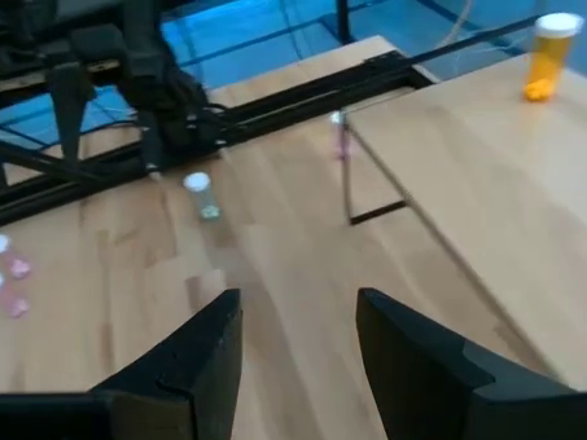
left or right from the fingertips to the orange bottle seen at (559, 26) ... right
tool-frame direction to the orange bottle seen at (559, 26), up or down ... up
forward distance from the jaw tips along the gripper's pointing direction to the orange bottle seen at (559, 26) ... 244 mm
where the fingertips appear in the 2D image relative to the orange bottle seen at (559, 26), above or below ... below
